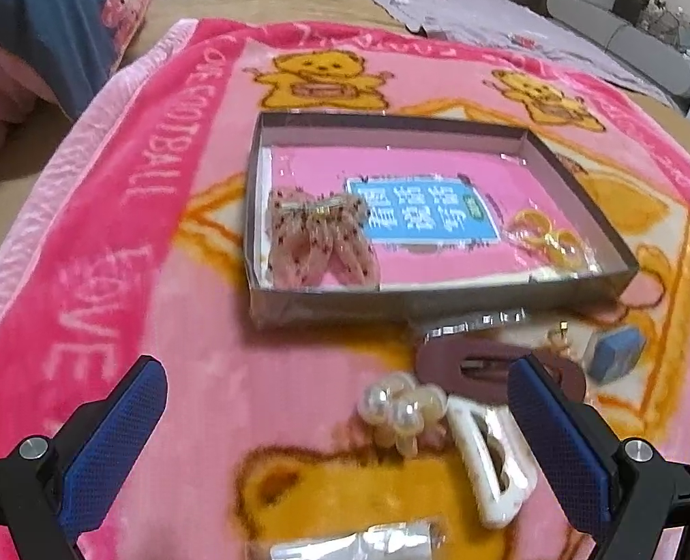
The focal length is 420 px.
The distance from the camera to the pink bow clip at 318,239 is 0.271 meters.
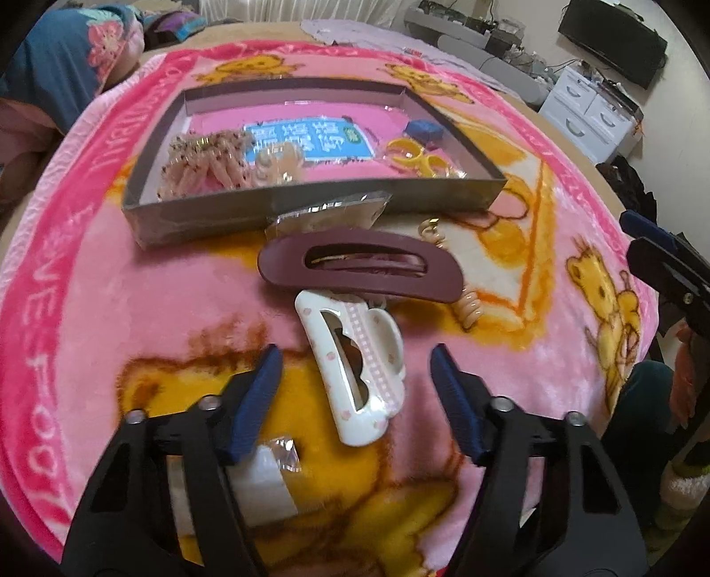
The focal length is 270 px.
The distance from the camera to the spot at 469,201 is 0.217 meters.
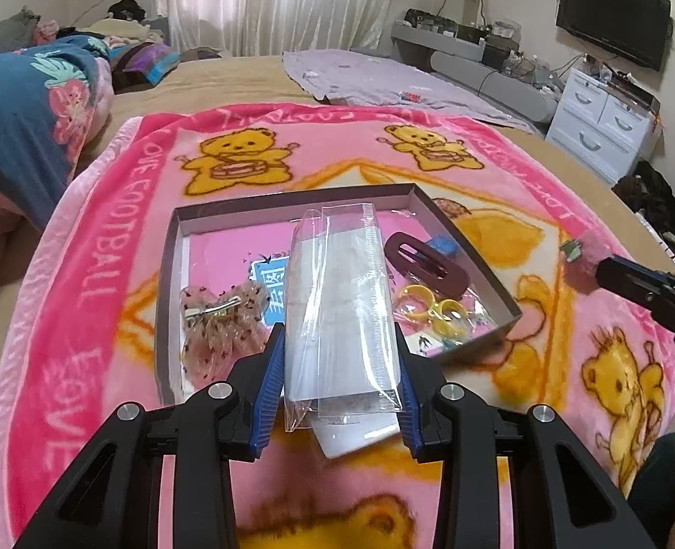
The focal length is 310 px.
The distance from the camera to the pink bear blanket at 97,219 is 0.330 meters.
